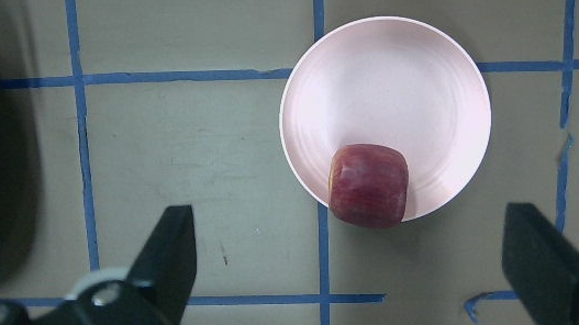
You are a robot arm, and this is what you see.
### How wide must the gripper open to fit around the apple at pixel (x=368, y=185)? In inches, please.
It's about 2.7 inches across.

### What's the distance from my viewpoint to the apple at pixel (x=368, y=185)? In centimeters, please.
Maybe 43.8 centimeters.

